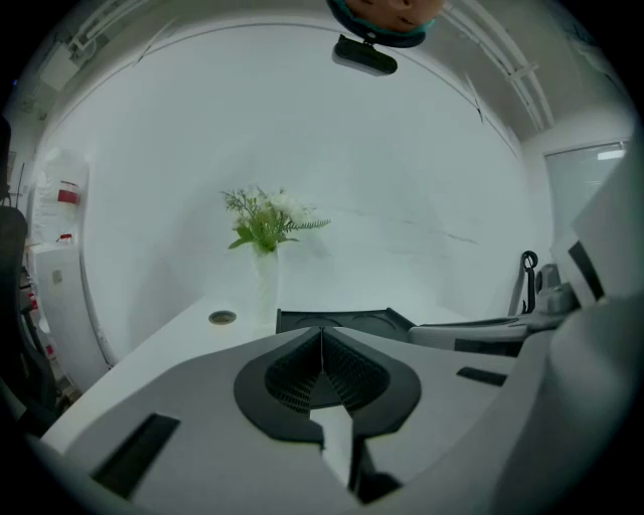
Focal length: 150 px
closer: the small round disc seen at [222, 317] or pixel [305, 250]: The small round disc seen at [222, 317]
